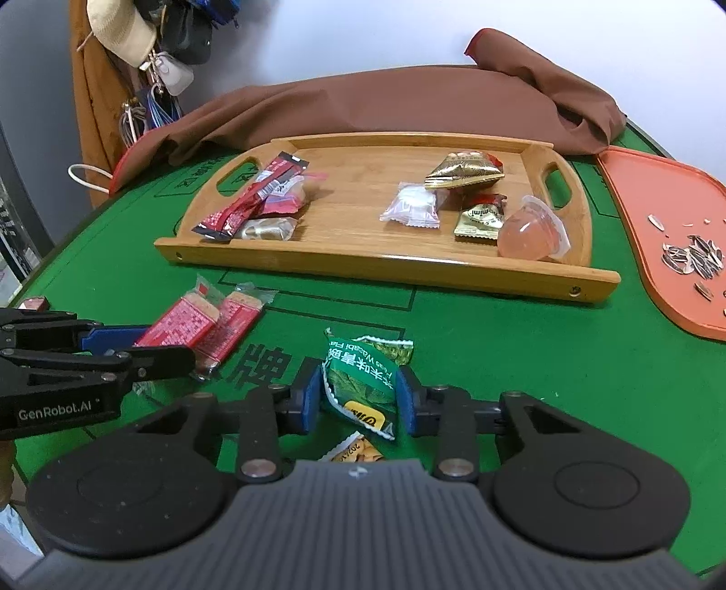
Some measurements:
Give me the direct distance from the point at <306, 215> to the point at <505, 157>.
[A] 4.8 inches [B] 9.6 inches [C] 19.2 inches [D] 2.4 inches

[B] 9.6 inches

In three-dimensional space, how far apart are the point at <262, 457> and the point at <412, 242>?
[A] 5.7 inches [B] 8.3 inches [C] 12.1 inches

[B] 8.3 inches

Do you think the point at <262, 457> or the point at <161, 193> is closer to the camera?
[A] the point at <161, 193> [B] the point at <262, 457>

[B] the point at <262, 457>

What's the camera depth reading for the point at <412, 242>?
[A] 5.1 inches [B] 9.8 inches

[B] 9.8 inches

How far off is the point at <168, 44> from whoever took this picture?
[A] 22.5 inches [B] 10.2 inches

[A] 22.5 inches

